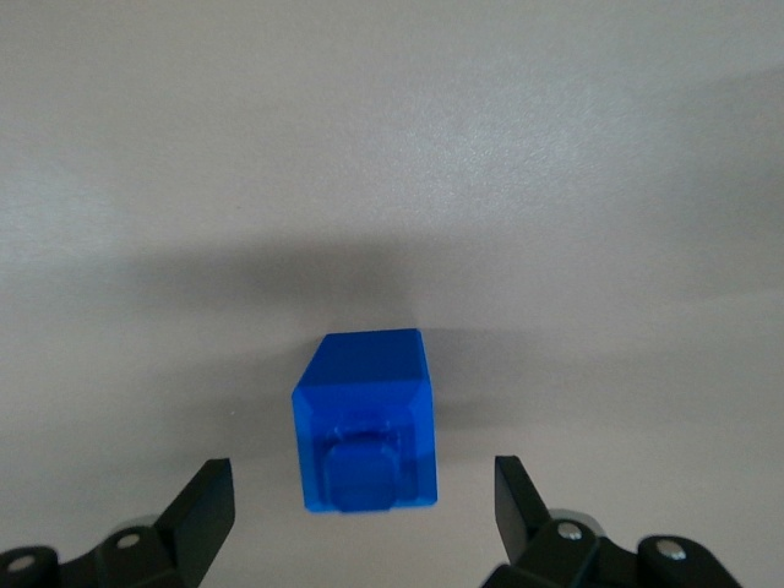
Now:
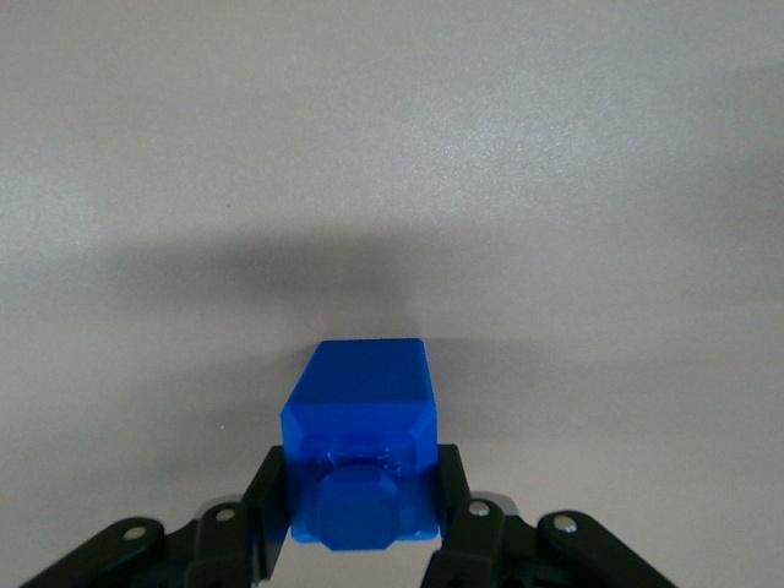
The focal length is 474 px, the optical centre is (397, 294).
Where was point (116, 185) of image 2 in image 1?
[136, 189]
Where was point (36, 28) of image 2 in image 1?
[64, 46]
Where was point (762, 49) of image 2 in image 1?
[728, 63]
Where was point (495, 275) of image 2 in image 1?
[485, 270]
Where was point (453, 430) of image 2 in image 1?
[448, 415]
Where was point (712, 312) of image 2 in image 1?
[687, 305]
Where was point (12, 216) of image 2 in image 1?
[40, 217]
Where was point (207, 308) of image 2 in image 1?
[219, 302]
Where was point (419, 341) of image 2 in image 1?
[416, 331]
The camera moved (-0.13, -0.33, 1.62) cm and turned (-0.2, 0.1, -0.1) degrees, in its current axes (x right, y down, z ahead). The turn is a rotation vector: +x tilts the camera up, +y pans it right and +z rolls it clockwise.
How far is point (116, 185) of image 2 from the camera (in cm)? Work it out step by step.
In image 1: (136, 189)
Lens distortion: small
With the camera's turn undone = (136, 189) rotated by (0.2, -0.1, 0.1) degrees = (135, 187)
Parallax in x = 135 − 116 = 19 px
Pixels from centre = 135 − 397 = -262 px
Depth = (focal length × move right − pixels from centre × move ahead) ÷ parallax = (474 × (-0.13) − (-262) × 1.62) ÷ 19 = (-61.62 − (-424.44)) ÷ 19 = 362.82 ÷ 19 = 19.1 cm
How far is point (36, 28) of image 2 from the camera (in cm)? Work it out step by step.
In image 1: (64, 46)
Lens distortion: small
With the camera's turn undone = (64, 46) rotated by (0.2, -0.1, 0.1) degrees = (63, 43)
Parallax in x = 63 − 36 = 27 px
Pixels from centre = 63 − 397 = -334 px
Depth = (focal length × move right − pixels from centre × move ahead) ÷ parallax = (474 × (-0.13) − (-334) × 1.62) ÷ 27 = (-61.62 − (-541.08)) ÷ 27 = 479.46 ÷ 27 = 17.8 cm
